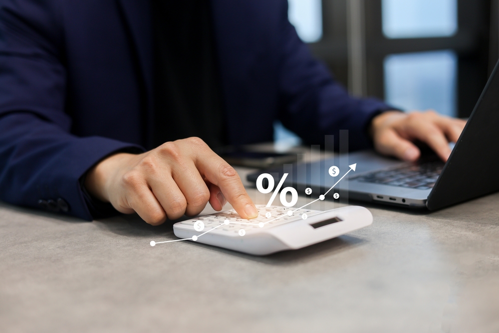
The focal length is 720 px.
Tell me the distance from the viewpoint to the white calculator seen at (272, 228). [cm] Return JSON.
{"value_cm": 52.1}

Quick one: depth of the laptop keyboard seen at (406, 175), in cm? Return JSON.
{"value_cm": 71.4}

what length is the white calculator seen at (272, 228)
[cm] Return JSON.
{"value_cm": 15.0}

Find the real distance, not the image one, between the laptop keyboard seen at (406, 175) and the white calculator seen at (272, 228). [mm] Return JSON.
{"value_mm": 241}

